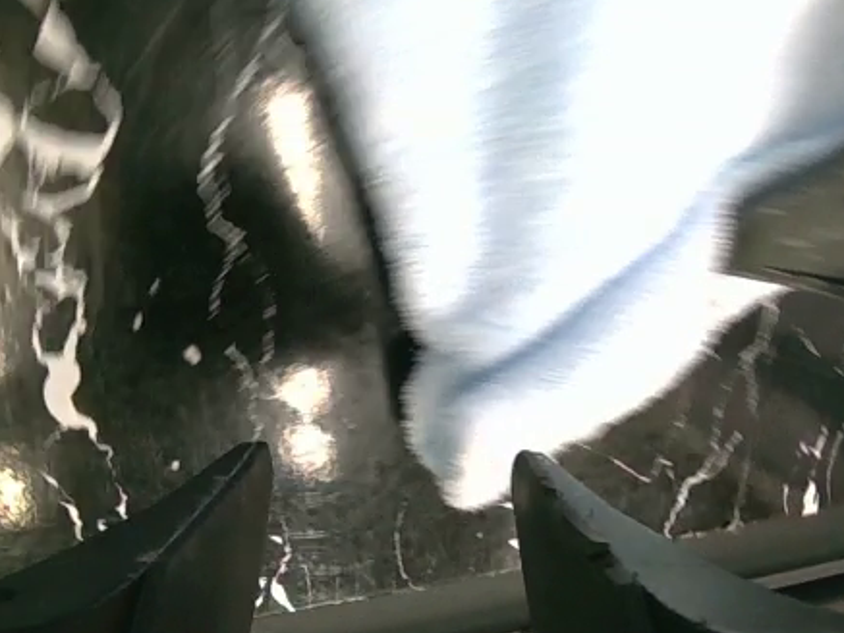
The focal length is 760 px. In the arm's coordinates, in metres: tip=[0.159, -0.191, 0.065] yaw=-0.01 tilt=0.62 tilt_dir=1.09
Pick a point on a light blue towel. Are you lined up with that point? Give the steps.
Light blue towel: at (566, 80)
Spot straight below the gripper: (329, 387)
Gap right in the image ≈ 0.047 m
Gap up in the image ≈ 0.075 m
Image right, in the arm's axes = (cos(yaw), sin(yaw)) = (cos(-0.01), sin(-0.01)) = (1.000, -0.010)
Image up, in the arm's axes = (-sin(yaw), cos(yaw)) = (0.010, 1.000)
Move = gap right × image right + gap up × image up = 0.047 × (1.000, -0.010) + 0.075 × (0.010, 1.000) = (0.048, 0.075) m
Target = tip + move = (0.159, -0.191) + (0.048, 0.075) = (0.207, -0.116) m
Distance to move = √(0.048² + 0.075²) = 0.089 m
Lined up (within 0.02 m)? 0.089 ≥ 0.02, so no
